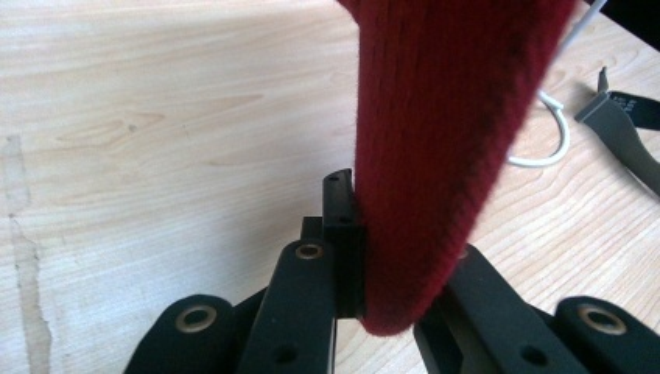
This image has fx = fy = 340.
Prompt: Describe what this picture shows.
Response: A black gripper holds a piece of dark red knitted fabric above a light wood-grain surface, with a white cord and a grey and black strap-like item off to the right.

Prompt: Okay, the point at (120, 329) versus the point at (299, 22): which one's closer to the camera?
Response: point at (120, 329)

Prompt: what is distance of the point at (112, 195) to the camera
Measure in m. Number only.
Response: 0.191

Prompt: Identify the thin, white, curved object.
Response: It looks like a white cord or cable.

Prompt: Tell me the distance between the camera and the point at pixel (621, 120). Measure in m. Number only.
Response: 0.297

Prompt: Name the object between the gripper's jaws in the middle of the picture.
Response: dark red knitted fabric

